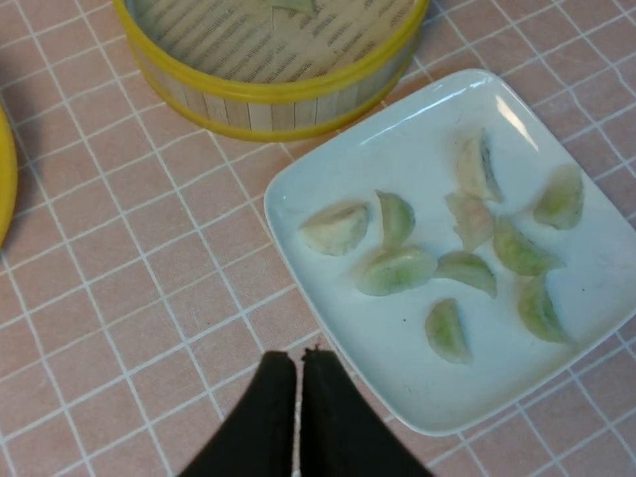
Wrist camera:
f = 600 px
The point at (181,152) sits 49.6 centimetres from the camera.
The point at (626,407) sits 44.1 centimetres from the camera.
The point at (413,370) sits 43.8 centimetres from the camera.
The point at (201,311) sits 45.1 centimetres from the camera.
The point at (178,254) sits 46.6 centimetres from the camera.
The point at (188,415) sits 42.5 centimetres from the camera.
